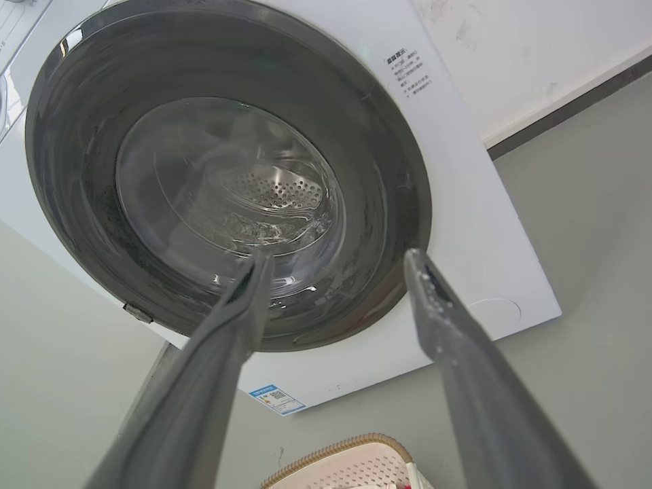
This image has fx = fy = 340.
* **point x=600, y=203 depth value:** 667mm
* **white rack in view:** no
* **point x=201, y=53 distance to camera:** 305mm
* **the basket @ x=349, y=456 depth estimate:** 490mm
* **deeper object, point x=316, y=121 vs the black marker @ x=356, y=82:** no black marker visible
